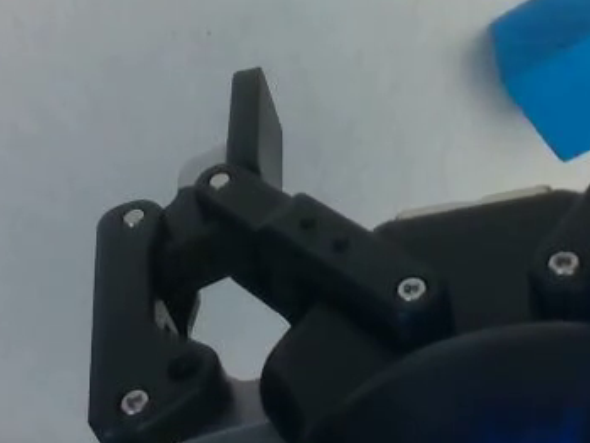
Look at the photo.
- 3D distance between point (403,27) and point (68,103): 16.0 cm.
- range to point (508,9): 43.7 cm.
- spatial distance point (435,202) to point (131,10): 17.4 cm.
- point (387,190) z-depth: 50.5 cm.
